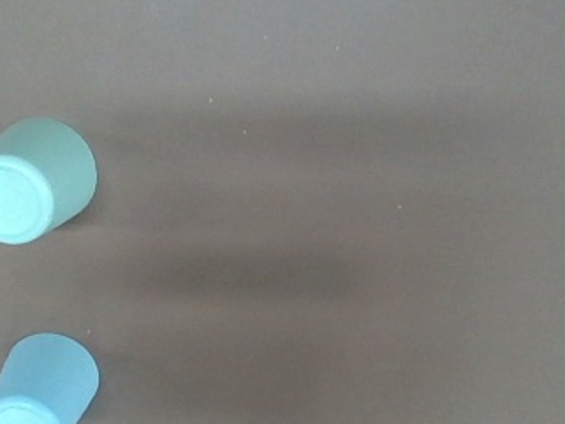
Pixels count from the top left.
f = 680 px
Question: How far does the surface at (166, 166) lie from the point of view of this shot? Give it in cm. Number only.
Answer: 48.5

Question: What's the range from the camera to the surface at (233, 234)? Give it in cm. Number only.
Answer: 50.2

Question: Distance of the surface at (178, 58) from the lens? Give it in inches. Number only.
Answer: 18.3

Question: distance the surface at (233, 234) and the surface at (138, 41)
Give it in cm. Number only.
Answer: 15.0

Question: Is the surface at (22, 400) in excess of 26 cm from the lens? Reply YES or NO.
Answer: YES

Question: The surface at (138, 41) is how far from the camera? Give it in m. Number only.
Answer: 0.460

